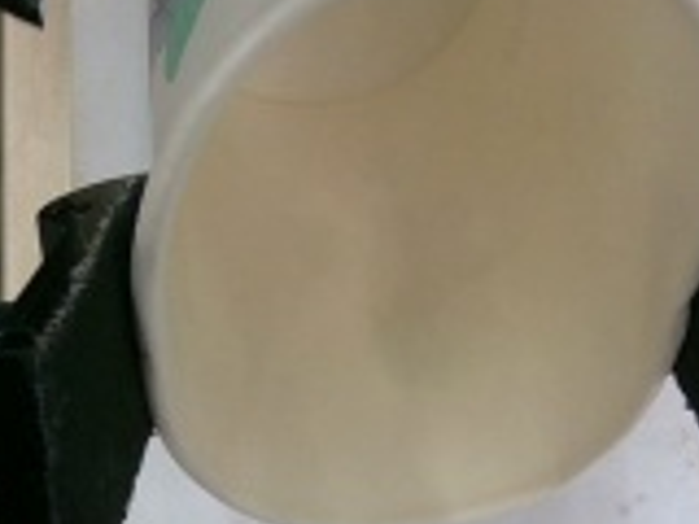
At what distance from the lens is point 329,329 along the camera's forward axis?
0.398 feet

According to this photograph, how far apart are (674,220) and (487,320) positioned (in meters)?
0.029

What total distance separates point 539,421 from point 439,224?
0.033 metres

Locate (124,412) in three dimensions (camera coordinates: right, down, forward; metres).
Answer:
(-0.022, 0.015, 0.090)

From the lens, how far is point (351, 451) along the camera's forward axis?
109 mm

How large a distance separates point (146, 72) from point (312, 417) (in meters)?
0.143

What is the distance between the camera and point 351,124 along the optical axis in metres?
0.150

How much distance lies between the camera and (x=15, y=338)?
73 millimetres

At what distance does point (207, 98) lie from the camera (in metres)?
0.077

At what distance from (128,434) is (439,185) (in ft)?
0.206

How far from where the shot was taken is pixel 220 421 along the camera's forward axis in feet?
0.329

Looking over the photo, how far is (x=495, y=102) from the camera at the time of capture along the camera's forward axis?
129 mm

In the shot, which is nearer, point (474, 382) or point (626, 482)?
point (474, 382)

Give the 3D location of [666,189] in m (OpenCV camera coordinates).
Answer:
(0.033, -0.008, 0.101)

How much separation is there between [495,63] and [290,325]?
0.146 ft

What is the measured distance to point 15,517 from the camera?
75 millimetres

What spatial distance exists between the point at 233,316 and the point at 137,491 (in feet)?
0.351

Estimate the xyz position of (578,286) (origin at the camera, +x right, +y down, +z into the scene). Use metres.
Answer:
(0.028, 0.003, 0.115)

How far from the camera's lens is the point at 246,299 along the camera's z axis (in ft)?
0.380
